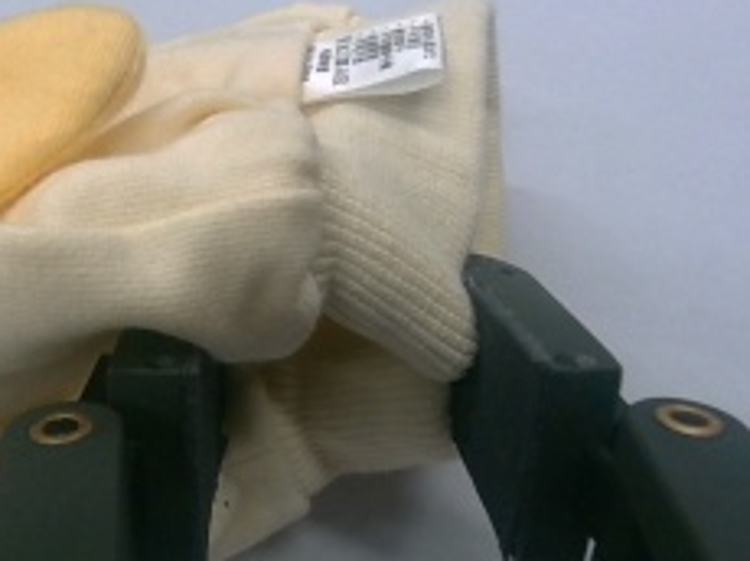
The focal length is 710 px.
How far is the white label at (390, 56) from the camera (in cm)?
11.4
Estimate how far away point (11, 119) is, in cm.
10.1
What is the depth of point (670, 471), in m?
0.065
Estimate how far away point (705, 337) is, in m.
0.132
